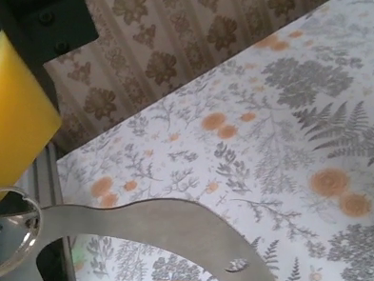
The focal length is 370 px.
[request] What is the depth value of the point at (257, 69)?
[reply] 64.7cm
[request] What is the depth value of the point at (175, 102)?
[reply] 67.1cm
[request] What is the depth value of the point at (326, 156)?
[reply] 45.3cm
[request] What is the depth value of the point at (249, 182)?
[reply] 46.9cm
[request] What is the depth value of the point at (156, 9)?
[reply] 69.2cm
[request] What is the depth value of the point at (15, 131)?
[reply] 9.3cm
